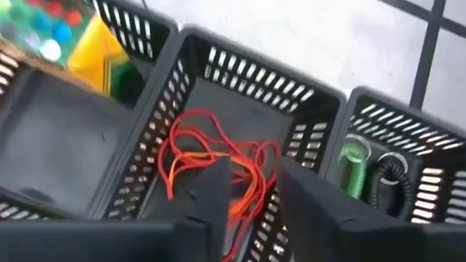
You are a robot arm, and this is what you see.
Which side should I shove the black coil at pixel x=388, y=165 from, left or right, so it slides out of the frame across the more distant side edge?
right
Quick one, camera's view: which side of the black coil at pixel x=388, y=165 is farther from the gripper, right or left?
right
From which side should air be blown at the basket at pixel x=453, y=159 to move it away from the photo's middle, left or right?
left
